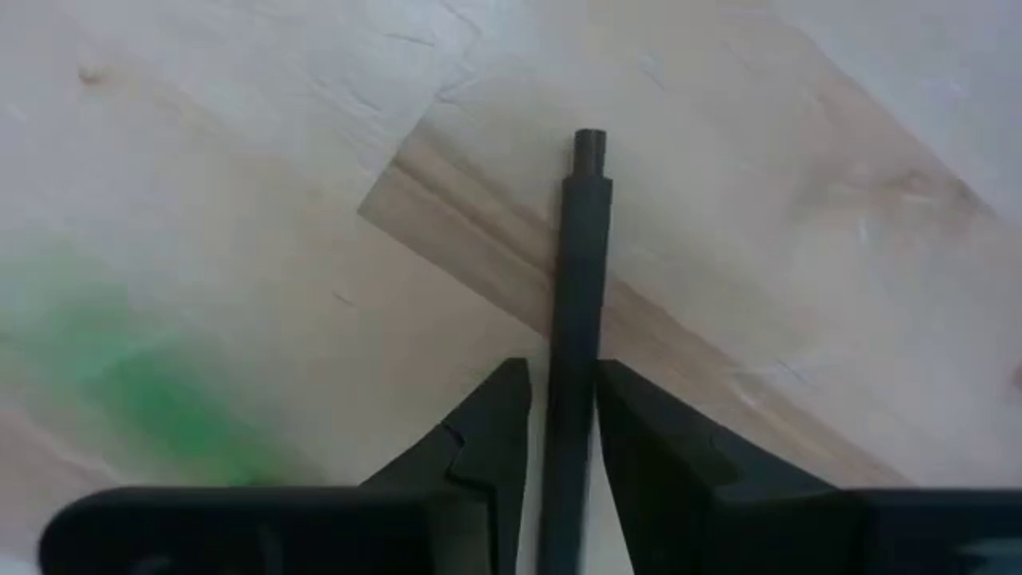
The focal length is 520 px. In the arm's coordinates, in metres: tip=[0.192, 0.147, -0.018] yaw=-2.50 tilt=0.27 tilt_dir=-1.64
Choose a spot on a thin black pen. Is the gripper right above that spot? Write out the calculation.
Thin black pen: pixel (575, 304)
Spot straight below the gripper: (563, 379)
Error right in the image ≈ 0.001 m
Error up in the image ≈ 0.017 m
Image right, in the arm's axes = (cos(yaw), sin(yaw)) = (cos(-2.50), sin(-2.50)) = (-0.801, -0.598)
Image up, in the arm's axes = (-sin(yaw), cos(yaw)) = (0.598, -0.801)
Move = error right × image right + error up × image up = 0.001 × (-0.801, -0.598) + 0.017 × (0.598, -0.801) = (0.009, -0.014) m
Target = tip + move = (0.192, 0.147) + (0.009, -0.014) = (0.201, 0.133) m
Length of the move = √(0.009² + (-0.014)²) = 0.017 m
Lined up (within 0.02 m)? 0.017 < 0.02, so yes
